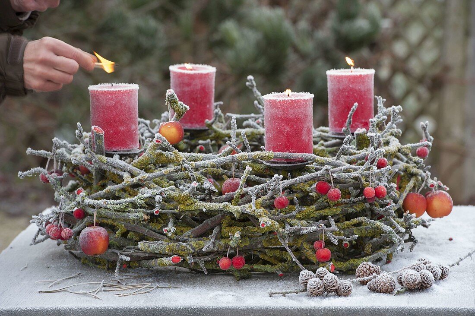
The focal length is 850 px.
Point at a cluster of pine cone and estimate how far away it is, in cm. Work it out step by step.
Position in the image: (404, 278)
Endpoints: (356, 277), (448, 273)
Size in pixels = √((448 − 356)² + (277 − 273)²) = 92 px
Actual size ≈ 12.4 cm
Distance = focal length × actual size ÷ size in pixels = 850 × 12.4 ÷ 92 = 114.6 cm
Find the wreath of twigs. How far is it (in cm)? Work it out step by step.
Position in the image: (248, 216)
Endpoints: (18, 175), (444, 185)
Size in pixels = √((444 − 18)² + (185 − 175)²) = 426 px
Actual size ≈ 60.8 cm
Distance = focal length × actual size ÷ size in pixels = 850 × 60.8 ÷ 426 = 121.3 cm
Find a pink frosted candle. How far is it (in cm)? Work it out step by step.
Position in the image: (116, 114)
Endpoints: (108, 83), (125, 150)
Size in pixels = √((125 − 108)² + (150 − 83)²) = 69 px
Actual size ≈ 10.3 cm
Distance = focal length × actual size ÷ size in pixels = 850 × 10.3 ÷ 69 = 126.9 cm
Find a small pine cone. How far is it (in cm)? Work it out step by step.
Position in the image: (382, 283)
Endpoints: (367, 285), (395, 282)
Size in pixels = √((395 − 367)² + (285 − 282)²) = 28 px
Actual size ≈ 3.8 cm
Distance = focal length × actual size ÷ size in pixels = 850 × 3.8 ÷ 28 = 115.4 cm
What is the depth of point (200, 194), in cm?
121.7
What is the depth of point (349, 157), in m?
1.247
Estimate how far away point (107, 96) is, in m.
1.250
